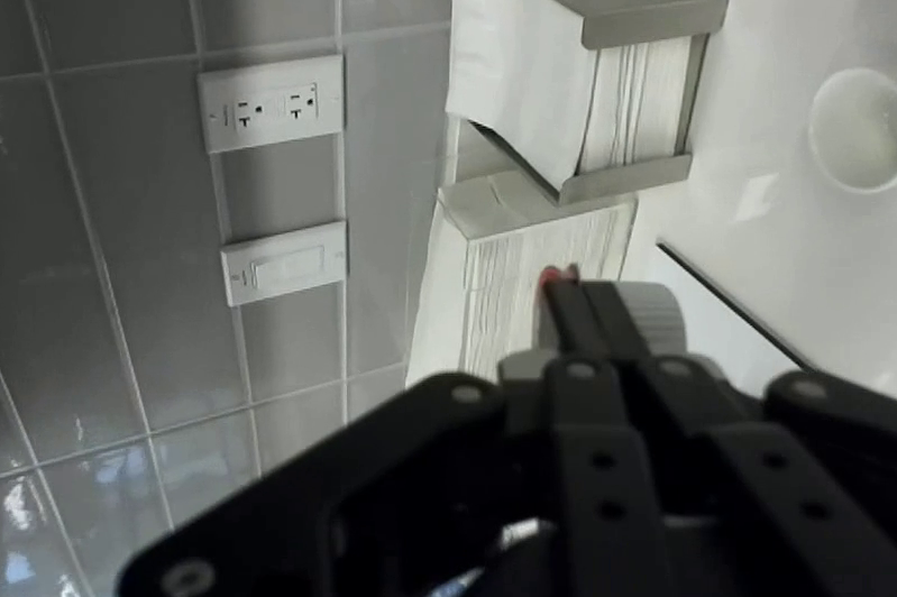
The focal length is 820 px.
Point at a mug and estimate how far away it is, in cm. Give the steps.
Pixel: (882, 113)
Edge pixels: (890, 68), (893, 185)
Apparent size = sqrt((893 - 890)^2 + (185 - 68)^2) = 117 px
True size ≈ 5.6 cm
Distance = focal length * true size / apparent size = 820 * 5.6 / 117 = 39.2 cm
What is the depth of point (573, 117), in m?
0.553
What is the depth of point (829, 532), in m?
0.085
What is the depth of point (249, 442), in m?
0.877
